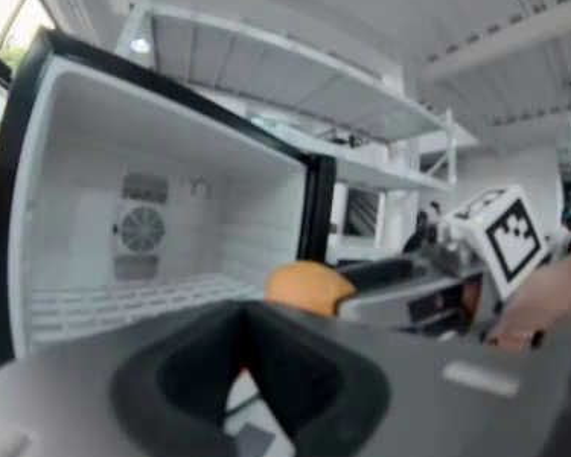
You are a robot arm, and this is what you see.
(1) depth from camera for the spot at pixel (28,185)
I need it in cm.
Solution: Around 10cm.
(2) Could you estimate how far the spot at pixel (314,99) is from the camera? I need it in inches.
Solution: 51in or so.
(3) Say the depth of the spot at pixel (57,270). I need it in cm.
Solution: The depth is 25cm.
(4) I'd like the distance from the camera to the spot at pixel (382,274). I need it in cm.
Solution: The camera is 25cm from the spot at pixel (382,274).
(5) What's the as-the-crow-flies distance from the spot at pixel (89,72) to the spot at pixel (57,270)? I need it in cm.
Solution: Around 31cm.
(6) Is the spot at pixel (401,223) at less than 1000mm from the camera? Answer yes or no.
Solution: no
